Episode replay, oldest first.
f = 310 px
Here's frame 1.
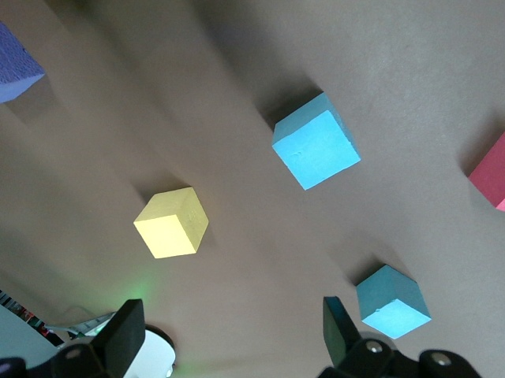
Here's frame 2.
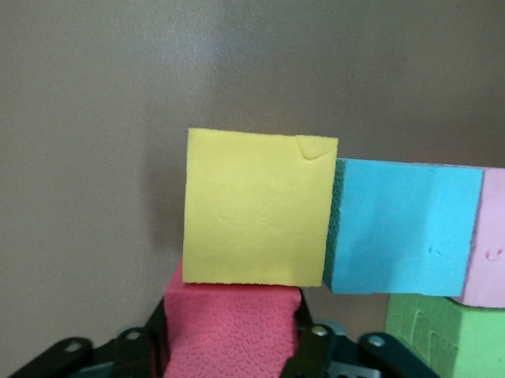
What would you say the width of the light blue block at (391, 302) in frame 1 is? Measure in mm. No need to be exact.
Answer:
90 mm
